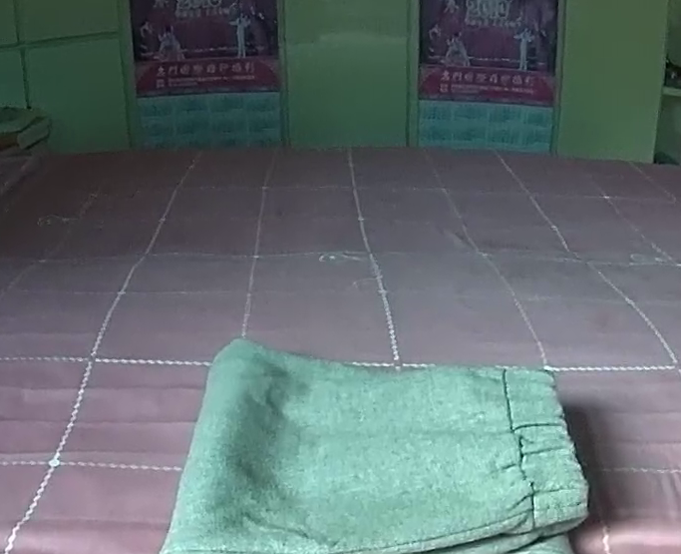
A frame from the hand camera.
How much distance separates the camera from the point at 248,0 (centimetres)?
195 centimeters.
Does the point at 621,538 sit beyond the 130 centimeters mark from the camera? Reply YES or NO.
NO.
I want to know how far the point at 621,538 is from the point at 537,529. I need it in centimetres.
9 centimeters.
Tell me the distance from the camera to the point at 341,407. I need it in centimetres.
62 centimeters.
